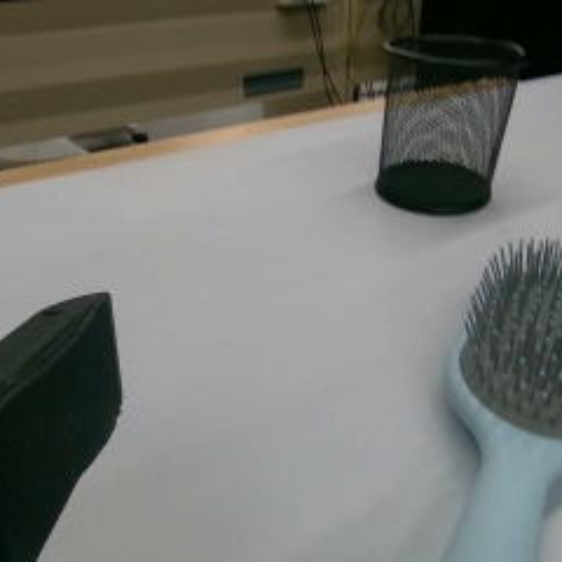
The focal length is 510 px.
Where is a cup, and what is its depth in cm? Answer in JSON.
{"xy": [450, 71], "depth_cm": 29.2}
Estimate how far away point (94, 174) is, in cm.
40.4
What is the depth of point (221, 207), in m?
0.354
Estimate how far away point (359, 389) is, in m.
0.213
